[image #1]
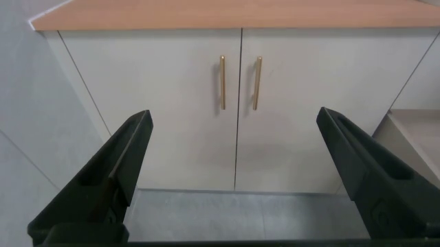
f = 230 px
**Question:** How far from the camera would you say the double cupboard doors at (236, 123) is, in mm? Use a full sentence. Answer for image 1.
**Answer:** From the look of it, the double cupboard doors at (236, 123) are 610 millimeters from the camera.

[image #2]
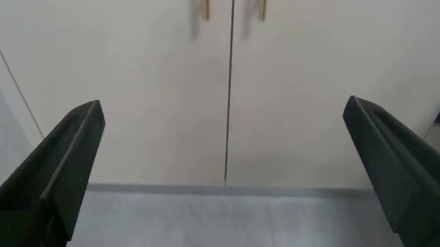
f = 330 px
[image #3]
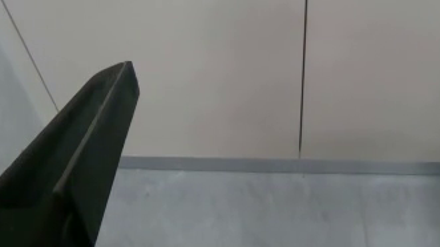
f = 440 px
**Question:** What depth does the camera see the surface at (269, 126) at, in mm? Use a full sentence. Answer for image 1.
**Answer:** Along the camera's viewing axis, the surface at (269, 126) is 614 millimeters out.

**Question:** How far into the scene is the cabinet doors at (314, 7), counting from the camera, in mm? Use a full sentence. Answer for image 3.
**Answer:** The camera is separated from the cabinet doors at (314, 7) by 504 millimeters.

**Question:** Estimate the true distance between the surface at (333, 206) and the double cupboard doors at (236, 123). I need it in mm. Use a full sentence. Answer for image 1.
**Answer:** A string stretched from the surface at (333, 206) to the double cupboard doors at (236, 123) would measure 602 millimeters.

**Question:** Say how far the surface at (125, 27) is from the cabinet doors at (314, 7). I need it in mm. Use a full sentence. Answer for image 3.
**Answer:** Going straight from the surface at (125, 27) to the cabinet doors at (314, 7) covers 237 millimeters.

